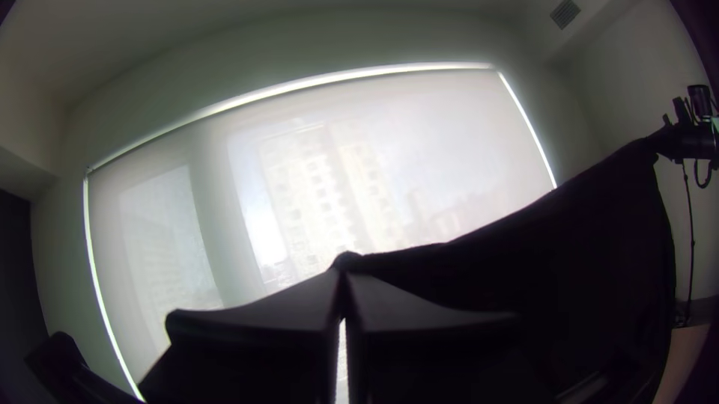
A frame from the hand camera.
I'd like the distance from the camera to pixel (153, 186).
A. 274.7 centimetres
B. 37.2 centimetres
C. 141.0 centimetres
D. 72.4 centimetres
D
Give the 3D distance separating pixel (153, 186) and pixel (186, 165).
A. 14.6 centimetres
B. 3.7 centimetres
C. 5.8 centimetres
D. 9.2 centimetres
A
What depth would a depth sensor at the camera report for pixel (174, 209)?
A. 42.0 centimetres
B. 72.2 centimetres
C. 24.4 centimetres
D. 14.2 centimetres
B
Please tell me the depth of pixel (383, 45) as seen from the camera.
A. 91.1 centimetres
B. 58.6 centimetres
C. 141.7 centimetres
A
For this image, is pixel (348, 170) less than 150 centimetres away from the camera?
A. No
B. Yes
B
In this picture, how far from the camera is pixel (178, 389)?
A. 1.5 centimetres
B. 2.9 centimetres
B
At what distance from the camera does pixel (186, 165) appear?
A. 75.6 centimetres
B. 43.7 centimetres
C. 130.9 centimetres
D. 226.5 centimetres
A
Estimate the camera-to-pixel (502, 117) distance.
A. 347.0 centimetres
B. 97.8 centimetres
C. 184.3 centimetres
B
